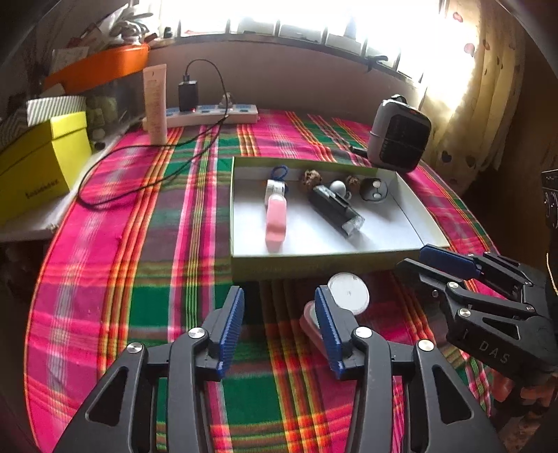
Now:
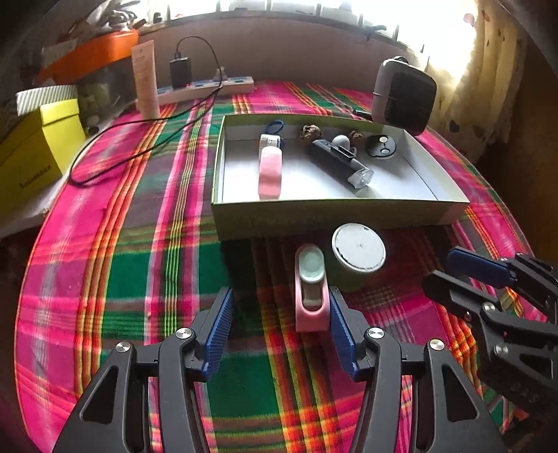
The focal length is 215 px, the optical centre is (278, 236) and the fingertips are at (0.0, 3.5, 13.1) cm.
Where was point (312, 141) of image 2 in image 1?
[312, 188]
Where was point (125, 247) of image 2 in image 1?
[145, 280]
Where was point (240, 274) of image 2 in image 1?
[249, 309]
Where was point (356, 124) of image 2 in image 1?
[352, 169]
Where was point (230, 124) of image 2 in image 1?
[238, 165]
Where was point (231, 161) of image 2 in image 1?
[239, 202]
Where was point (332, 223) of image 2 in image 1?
[327, 271]
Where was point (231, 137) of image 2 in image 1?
[238, 176]
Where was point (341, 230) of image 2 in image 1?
[335, 279]
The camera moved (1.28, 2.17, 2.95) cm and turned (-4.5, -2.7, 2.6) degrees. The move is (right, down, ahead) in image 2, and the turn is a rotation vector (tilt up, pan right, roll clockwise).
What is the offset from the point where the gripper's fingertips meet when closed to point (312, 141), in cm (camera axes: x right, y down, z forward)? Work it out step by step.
Same point in image 1: (312, 188)
Lens distortion: too large to triangulate
Estimated depth ≈ 20.5 cm
Right of the camera ≈ 3.5 cm
Down from the camera ≈ -9.8 cm
From the fingertips = (right, down, depth) - fingertips = (3.5, -9.8, 20.5) - (0.0, 3.5, 13.1) = (3.5, -13.3, 7.4) cm
If I closed now, would that point be between the fingertips? no
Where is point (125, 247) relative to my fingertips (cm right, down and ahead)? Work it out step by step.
Same point in image 1: (145, 280)
Lens distortion: too large to triangulate
Estimated depth ≈ 13.8 cm
Right of the camera ≈ -12.0 cm
Down from the camera ≈ 0.8 cm
From the fingertips = (right, down, depth) - fingertips = (-12.0, 0.8, 13.8) - (0.0, 3.5, 13.1) = (-12.0, -2.7, 0.7) cm
If I closed now, would that point be between the fingertips? no
